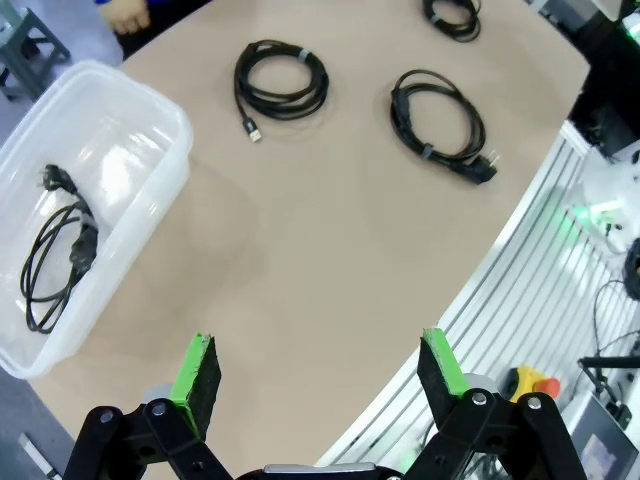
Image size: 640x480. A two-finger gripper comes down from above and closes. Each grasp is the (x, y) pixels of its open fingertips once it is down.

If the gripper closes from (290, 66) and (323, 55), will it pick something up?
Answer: Yes

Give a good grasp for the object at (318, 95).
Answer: [[218, 82], [263, 79]]

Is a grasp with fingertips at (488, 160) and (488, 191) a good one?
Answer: No

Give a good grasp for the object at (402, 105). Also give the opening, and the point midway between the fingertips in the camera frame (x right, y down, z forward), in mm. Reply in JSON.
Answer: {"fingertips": [[445, 183], [454, 140]], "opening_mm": 76, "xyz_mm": [189, -121, 484]}

